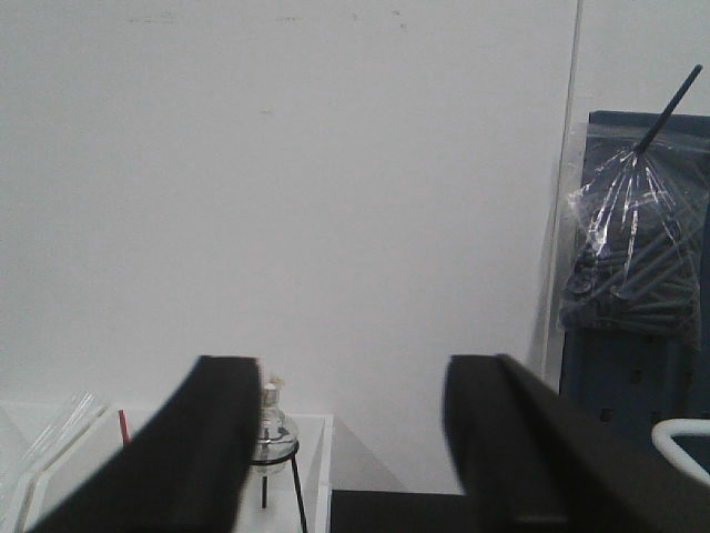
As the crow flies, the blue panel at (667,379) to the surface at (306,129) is 0.60 m.
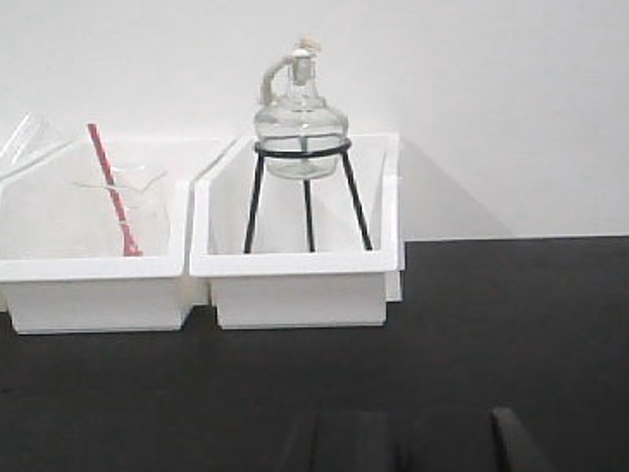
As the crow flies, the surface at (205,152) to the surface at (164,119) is 0.05 m.
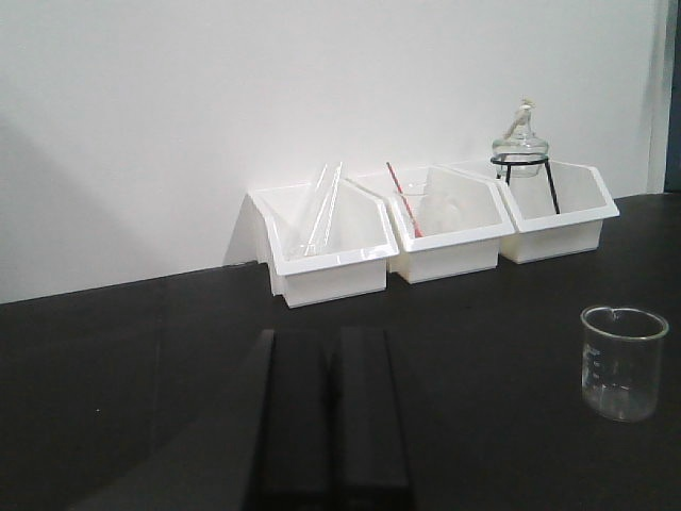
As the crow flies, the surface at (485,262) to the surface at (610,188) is 0.44 m.
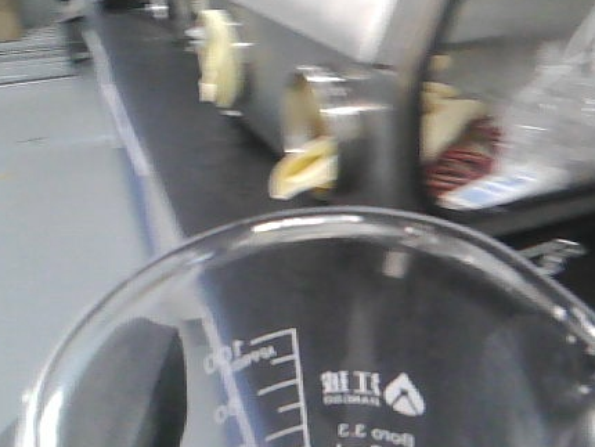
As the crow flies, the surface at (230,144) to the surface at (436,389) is 1.00 m.
